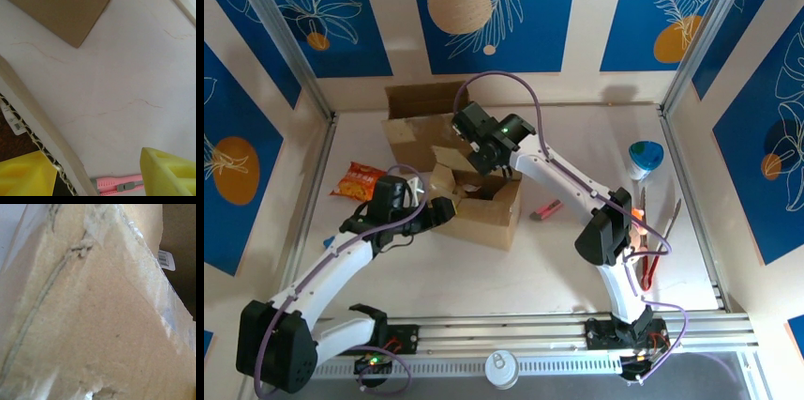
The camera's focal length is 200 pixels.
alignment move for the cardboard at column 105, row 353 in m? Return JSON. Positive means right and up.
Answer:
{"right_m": -0.005, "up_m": 0.036}
